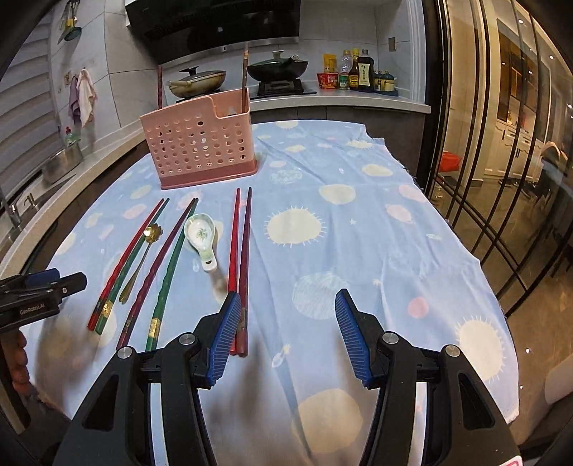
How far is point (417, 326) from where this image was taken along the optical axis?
5.81 inches

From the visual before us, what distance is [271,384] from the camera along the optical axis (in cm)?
12.9

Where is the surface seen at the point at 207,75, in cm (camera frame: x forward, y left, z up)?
(82.1, 39.8, 82.0)

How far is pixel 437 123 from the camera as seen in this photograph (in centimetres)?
81.1

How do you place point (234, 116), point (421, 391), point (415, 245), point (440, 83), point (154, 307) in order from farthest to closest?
1. point (440, 83)
2. point (234, 116)
3. point (415, 245)
4. point (154, 307)
5. point (421, 391)

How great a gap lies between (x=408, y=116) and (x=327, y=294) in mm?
1033

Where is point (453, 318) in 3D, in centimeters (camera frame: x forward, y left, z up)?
(14.6, -14.4, -6.7)

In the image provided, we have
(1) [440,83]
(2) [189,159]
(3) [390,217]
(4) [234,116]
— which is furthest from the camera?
(1) [440,83]

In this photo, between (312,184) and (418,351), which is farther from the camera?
(312,184)

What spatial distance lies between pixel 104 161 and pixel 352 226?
2.567 feet

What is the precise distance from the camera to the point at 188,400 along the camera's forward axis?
47mm

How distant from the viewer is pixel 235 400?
0.392ft

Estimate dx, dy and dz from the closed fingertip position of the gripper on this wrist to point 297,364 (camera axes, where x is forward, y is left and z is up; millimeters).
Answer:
(10, -6, -50)

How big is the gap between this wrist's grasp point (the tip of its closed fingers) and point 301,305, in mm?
50

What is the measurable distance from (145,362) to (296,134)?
556 mm

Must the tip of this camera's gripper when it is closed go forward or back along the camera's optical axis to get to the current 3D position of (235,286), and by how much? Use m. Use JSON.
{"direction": "forward", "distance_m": 0.064}

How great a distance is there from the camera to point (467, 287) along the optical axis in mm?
164

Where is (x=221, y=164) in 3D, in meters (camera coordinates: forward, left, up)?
(0.341, 0.110, 0.127)

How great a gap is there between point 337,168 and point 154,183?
357mm

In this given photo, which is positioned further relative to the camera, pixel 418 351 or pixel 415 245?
pixel 415 245

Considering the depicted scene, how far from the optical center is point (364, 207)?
0.270 meters

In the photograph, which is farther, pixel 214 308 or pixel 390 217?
pixel 390 217

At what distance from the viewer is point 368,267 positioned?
0.198 metres

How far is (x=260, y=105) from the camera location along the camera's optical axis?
76.7 cm

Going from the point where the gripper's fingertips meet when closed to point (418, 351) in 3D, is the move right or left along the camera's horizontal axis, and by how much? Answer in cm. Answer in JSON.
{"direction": "right", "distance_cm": 5.1}

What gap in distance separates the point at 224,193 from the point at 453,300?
12.64 inches

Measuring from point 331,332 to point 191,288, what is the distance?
0.435ft
